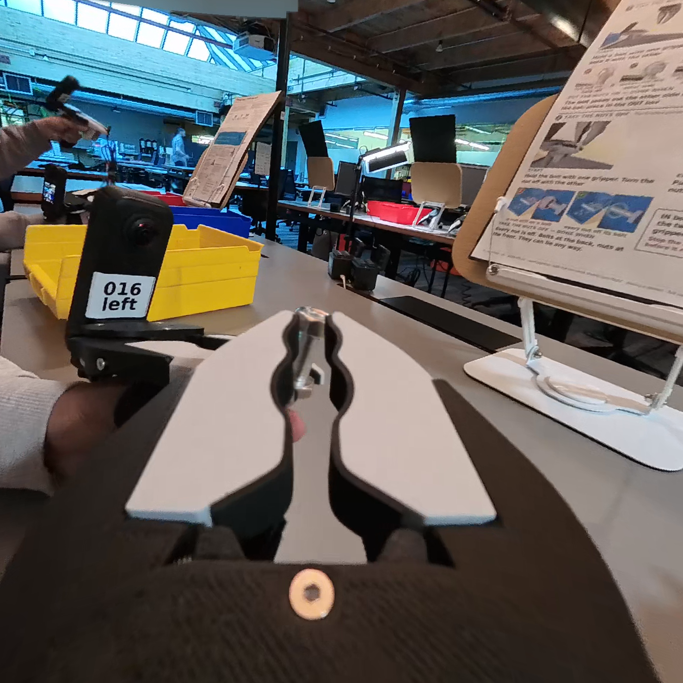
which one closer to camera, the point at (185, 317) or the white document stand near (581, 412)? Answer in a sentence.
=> The white document stand near (581, 412) is nearer the lens.
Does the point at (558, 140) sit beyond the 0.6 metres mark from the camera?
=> no
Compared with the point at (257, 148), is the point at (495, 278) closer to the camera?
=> yes
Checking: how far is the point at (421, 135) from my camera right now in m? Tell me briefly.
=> About 2.023 metres.
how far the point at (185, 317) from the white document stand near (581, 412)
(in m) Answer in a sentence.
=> It's about 0.526 metres.
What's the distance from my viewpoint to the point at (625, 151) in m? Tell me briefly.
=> Somewhere near 0.385 metres.
